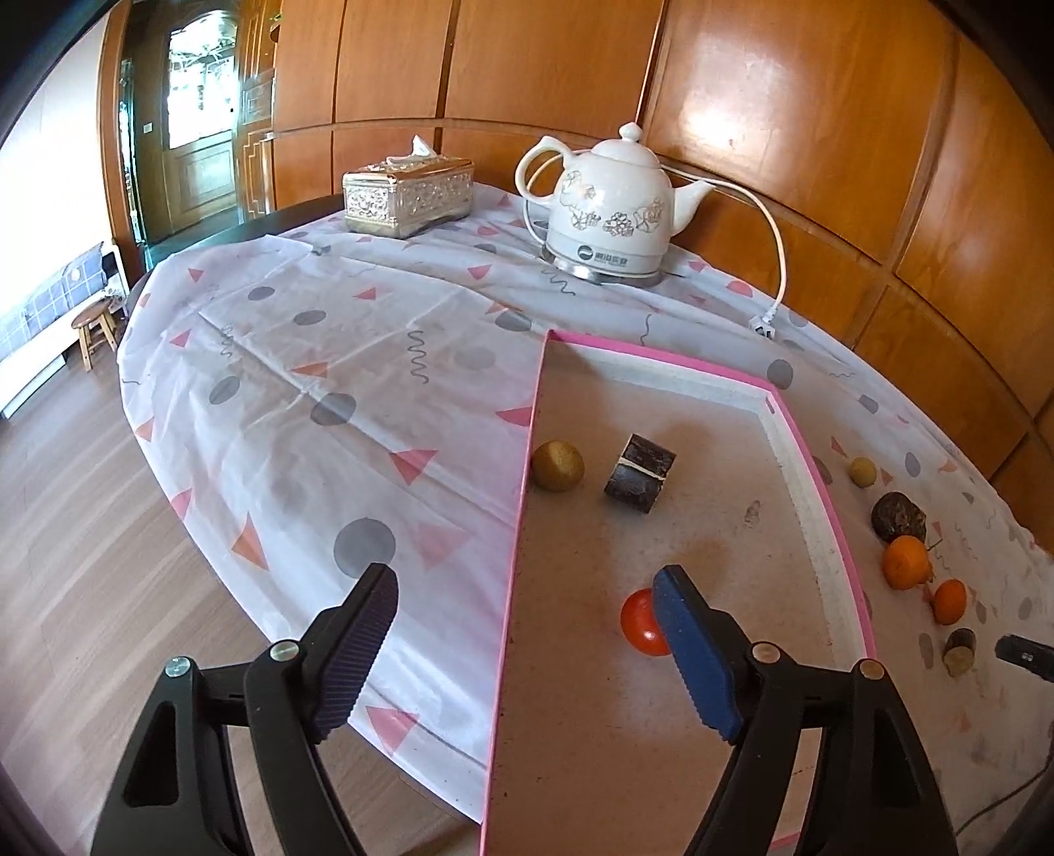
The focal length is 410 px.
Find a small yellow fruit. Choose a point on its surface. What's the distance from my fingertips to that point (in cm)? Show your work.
Where the fingertips would meet: at (522, 564), depth ~ 13.1 cm
Small yellow fruit: at (558, 467), depth ~ 19.4 cm
Forward = object depth - fingertip depth = 19.4 - 13.1 = 6.3 cm
Right of the fingertips ~ 1.7 cm
Down from the fingertips ~ -3.1 cm
Distance = sqrt(forward**2 + right**2 + down**2) = sqrt(6.3**2 + 1.7**2 + (-3.1)**2) = 7.2 cm
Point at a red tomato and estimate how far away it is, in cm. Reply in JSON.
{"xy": [638, 622], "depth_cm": 14.9}
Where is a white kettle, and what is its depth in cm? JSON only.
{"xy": [616, 212], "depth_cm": 36.1}
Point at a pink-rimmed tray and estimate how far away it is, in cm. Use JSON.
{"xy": [605, 759], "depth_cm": 12.3}
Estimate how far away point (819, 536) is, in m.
0.195
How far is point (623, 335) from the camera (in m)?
0.339
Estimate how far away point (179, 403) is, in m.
0.224
